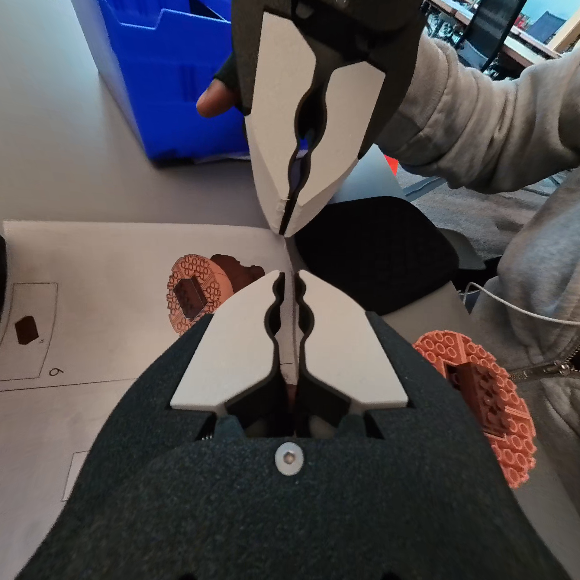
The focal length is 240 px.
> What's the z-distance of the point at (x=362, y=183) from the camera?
327 millimeters.
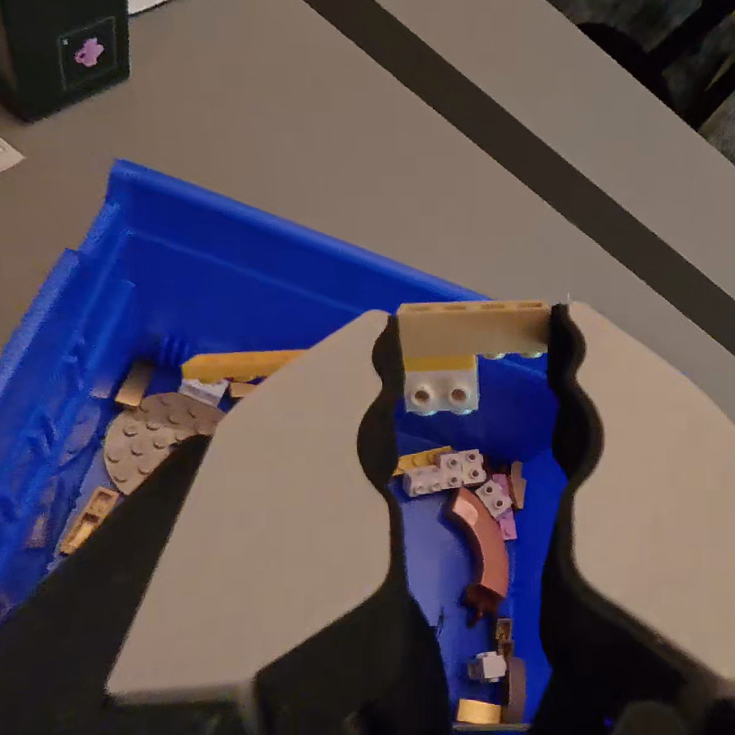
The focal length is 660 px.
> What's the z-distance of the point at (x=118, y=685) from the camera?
68 millimeters.
